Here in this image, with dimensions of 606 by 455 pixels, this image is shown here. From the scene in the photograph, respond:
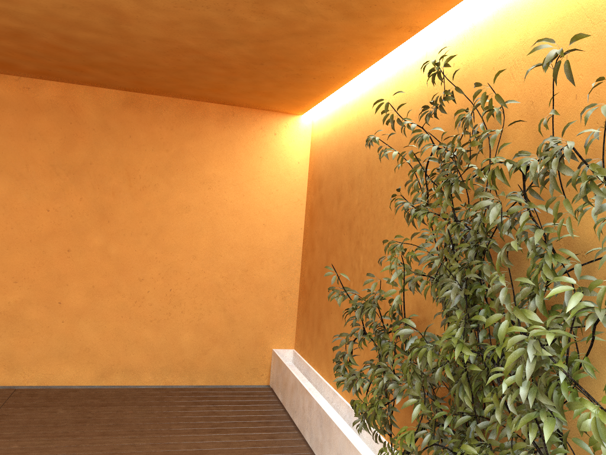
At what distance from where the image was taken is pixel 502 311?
177cm

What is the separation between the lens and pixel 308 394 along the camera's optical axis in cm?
439

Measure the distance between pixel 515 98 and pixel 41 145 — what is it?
176 inches

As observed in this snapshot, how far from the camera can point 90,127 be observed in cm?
526

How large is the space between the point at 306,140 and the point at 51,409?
11.9 feet

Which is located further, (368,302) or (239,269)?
(239,269)

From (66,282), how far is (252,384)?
2208 millimetres

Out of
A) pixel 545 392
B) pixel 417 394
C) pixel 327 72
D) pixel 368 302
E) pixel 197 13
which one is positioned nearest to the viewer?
pixel 545 392

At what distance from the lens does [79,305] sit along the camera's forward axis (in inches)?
207

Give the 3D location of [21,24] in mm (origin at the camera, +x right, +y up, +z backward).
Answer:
(-1938, 1396, -3614)

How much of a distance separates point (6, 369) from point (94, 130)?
2494 millimetres

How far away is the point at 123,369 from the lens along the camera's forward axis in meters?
5.39

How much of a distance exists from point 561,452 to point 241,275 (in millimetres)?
4355

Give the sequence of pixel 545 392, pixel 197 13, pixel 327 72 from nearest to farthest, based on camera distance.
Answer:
1. pixel 545 392
2. pixel 197 13
3. pixel 327 72

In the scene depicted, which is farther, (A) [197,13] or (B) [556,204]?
(A) [197,13]

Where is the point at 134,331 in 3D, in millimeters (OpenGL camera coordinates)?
(-1734, -1070, -5406)

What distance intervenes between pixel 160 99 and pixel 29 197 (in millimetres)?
1604

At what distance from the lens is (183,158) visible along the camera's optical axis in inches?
217

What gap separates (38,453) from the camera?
12.2ft

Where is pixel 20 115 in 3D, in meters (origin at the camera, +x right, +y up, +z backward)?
(-2.74, 1.08, -5.09)

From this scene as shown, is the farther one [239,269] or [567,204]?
[239,269]

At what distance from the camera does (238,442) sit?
13.7 ft

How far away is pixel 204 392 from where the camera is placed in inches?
210
